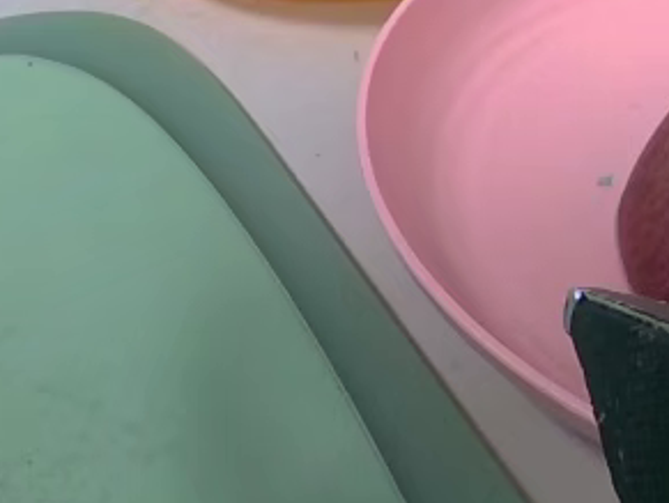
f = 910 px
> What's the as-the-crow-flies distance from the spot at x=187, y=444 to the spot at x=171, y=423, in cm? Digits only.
0.6
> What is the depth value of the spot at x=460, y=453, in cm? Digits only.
17.0
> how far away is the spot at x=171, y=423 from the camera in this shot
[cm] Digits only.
17.4
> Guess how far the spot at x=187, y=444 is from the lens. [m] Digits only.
0.171
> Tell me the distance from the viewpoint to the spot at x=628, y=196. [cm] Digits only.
17.9
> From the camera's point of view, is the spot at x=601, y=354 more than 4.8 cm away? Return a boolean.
True
